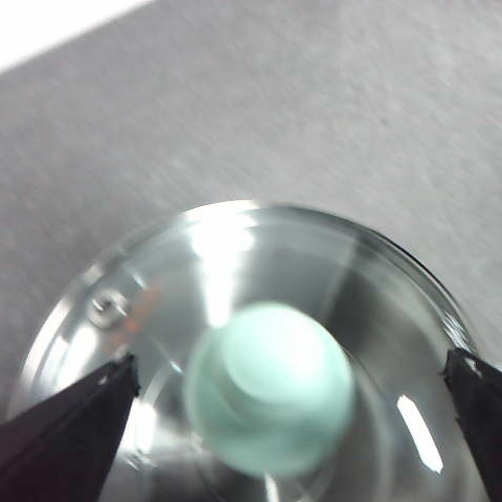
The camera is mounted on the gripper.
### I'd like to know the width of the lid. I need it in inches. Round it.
Roughly 2 inches

